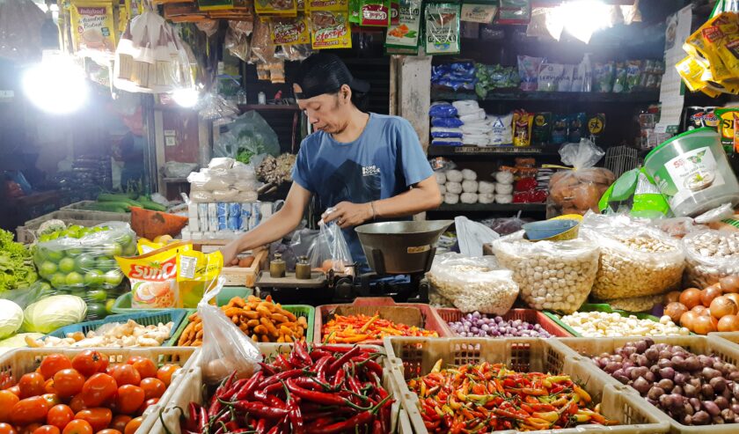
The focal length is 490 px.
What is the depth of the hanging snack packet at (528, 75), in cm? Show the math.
Edge pixels: (530, 56), (530, 91)
Actual size: about 35.7 cm
Apparent size = 91 - 56 = 35 px
Depth = focal length * actual size / apparent size = 490 * 35.7 / 35 = 499.8 cm
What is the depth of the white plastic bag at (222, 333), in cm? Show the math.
Edge pixels: (206, 292), (247, 377)
Actual size: about 32.2 cm
Apparent size = sqrt((247 - 206)^2 + (377 - 292)^2) = 94 px
Depth = focal length * actual size / apparent size = 490 * 32.2 / 94 = 167.9 cm
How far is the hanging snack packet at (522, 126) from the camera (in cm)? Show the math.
Edge pixels: (524, 109), (519, 147)
Actual size: about 38.8 cm
Apparent size = sqrt((524 - 519)^2 + (147 - 109)^2) = 38 px
Depth = focal length * actual size / apparent size = 490 * 38.8 / 38 = 500.3 cm
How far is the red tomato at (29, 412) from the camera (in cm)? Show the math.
Edge pixels: (9, 414), (49, 407)
Actual size: about 11.8 cm
Apparent size = sqrt((49 - 9)^2 + (414 - 407)^2) = 41 px
Depth = focal length * actual size / apparent size = 490 * 11.8 / 41 = 141.0 cm
